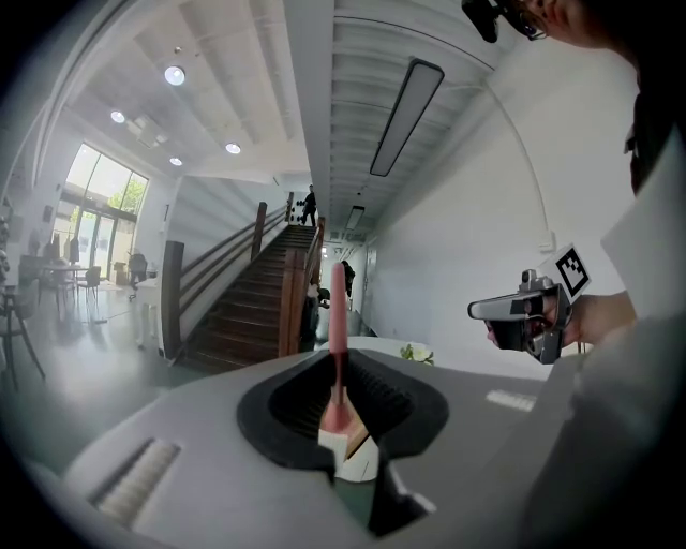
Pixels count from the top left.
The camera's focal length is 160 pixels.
The depth of the surface at [287, 288] is 4 feet.
As for the surface at [370, 328] and the surface at [427, 302], the farther away is the surface at [370, 328].
The camera sees the surface at [332, 135] at a depth of 5 feet.
The estimated depth of the surface at [266, 234] from the camera is 13 feet.
Comparing the surface at [349, 130] and the surface at [344, 183], the smaller distance from the camera belongs to the surface at [349, 130].
Taking depth into account, the surface at [344, 183] and the surface at [287, 288] are 7 feet apart.
Between the surface at [266, 234] and the surface at [370, 328], the distance is 11 feet.
